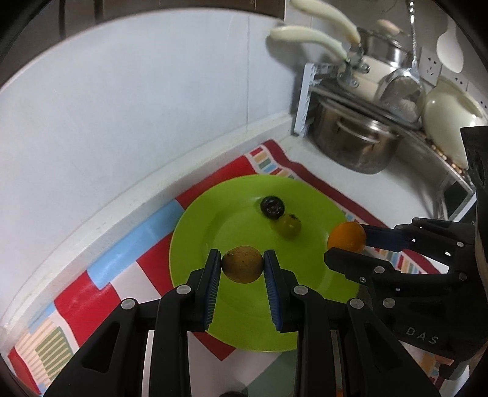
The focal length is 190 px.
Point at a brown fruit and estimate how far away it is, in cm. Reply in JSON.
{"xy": [243, 264], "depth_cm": 10.9}
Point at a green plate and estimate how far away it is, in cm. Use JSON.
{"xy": [226, 218], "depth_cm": 23.6}
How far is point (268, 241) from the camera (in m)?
0.219
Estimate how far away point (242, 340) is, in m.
0.138
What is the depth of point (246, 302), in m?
0.172
